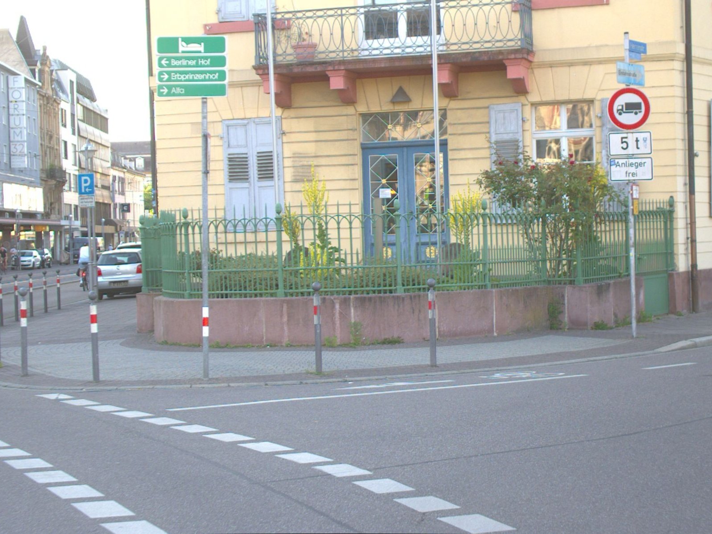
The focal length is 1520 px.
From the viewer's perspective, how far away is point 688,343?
19.8 meters

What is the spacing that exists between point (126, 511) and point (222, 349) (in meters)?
11.0

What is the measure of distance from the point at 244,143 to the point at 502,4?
17.1 ft

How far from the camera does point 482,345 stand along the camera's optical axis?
19.5 metres

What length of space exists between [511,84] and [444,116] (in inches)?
98.1

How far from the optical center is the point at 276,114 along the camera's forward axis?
27431mm

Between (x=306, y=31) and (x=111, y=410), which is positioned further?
(x=306, y=31)

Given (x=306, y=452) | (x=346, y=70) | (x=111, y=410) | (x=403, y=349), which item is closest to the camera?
(x=306, y=452)

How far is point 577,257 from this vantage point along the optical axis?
73.9 ft

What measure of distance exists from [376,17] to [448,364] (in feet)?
36.3

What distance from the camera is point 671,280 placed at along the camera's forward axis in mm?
24927

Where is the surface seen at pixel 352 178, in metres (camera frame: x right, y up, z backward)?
(-0.06, 1.56, -27.04)

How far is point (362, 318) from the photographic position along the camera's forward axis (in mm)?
19859

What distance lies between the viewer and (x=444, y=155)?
2846cm

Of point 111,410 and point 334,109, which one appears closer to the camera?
point 111,410

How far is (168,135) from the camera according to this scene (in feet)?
92.9

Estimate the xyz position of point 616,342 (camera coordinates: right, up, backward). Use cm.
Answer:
(341, -99, -2003)

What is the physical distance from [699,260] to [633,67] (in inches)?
133

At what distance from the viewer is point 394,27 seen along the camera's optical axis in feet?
93.5

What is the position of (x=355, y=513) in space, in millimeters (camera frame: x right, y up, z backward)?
(-4, -1339, -8339)

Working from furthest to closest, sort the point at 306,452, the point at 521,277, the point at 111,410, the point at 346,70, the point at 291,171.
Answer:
the point at 346,70 > the point at 291,171 > the point at 521,277 > the point at 111,410 > the point at 306,452

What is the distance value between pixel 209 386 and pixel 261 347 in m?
4.12
